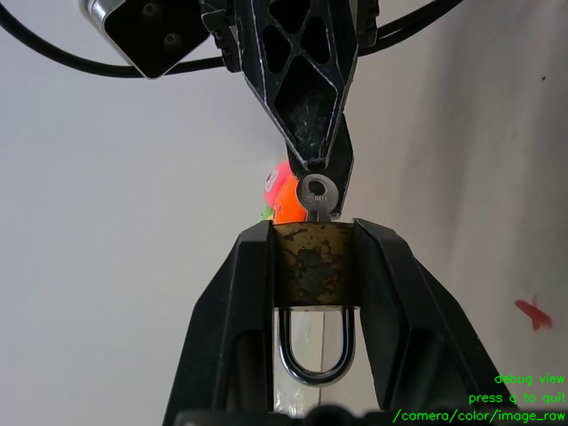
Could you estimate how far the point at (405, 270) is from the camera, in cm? 7.1 cm
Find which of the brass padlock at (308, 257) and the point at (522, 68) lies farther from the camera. The point at (522, 68)
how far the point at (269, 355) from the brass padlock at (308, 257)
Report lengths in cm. 3.0 cm
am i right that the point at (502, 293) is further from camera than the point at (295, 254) Yes
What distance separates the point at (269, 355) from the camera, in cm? 6.5 cm
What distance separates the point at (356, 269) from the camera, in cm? 9.1 cm
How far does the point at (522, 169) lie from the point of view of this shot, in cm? 14.8 cm
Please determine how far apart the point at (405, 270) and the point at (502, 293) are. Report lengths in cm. 10.2 cm
